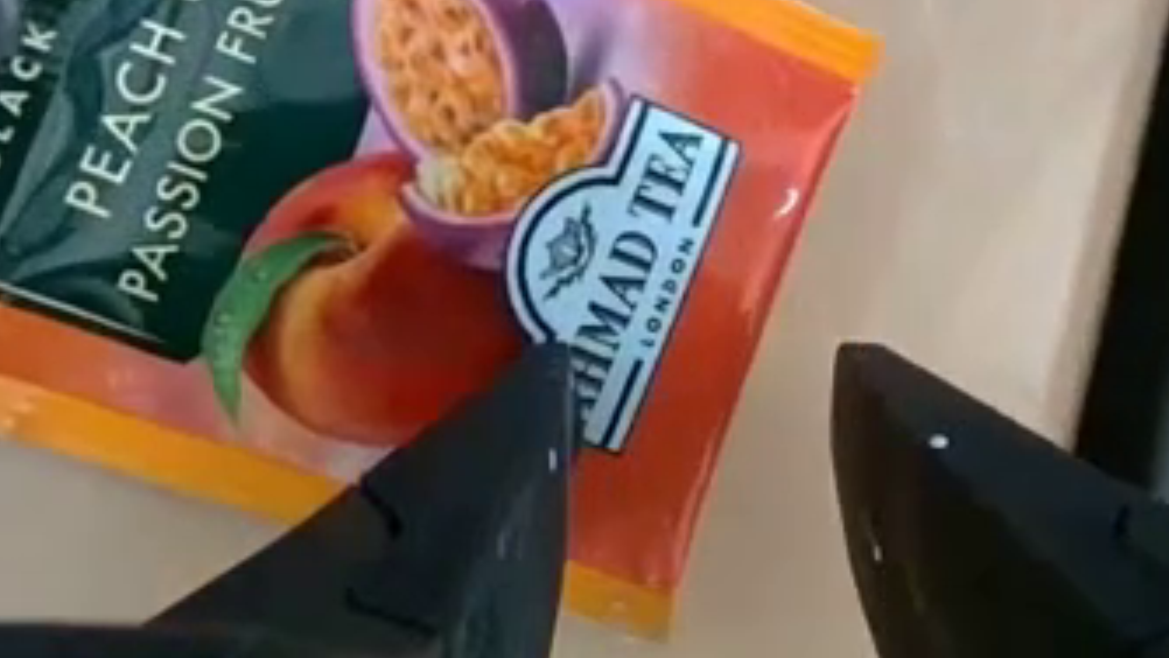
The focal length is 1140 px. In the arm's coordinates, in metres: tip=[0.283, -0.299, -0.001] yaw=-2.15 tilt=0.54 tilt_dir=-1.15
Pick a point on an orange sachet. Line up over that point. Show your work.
Orange sachet: pixel (365, 152)
Where the gripper would land: (660, 392)
Offset right in the image ≈ -0.029 m
Offset up in the image ≈ 0.023 m
Image right, in the arm's axes = (cos(yaw), sin(yaw)) = (cos(-2.15), sin(-2.15)) = (-0.547, -0.837)
Image up, in the arm's axes = (-sin(yaw), cos(yaw)) = (0.837, -0.547)
Move = offset right × image right + offset up × image up = -0.029 × (-0.547, -0.837) + 0.023 × (0.837, -0.547) = (0.035, 0.012) m
Target = tip + move = (0.283, -0.299) + (0.035, 0.012) = (0.318, -0.287) m
Distance to move = √(0.035² + 0.012²) = 0.037 m
Already lined up (within 0.02 m)? 0.037 ≥ 0.02, so no
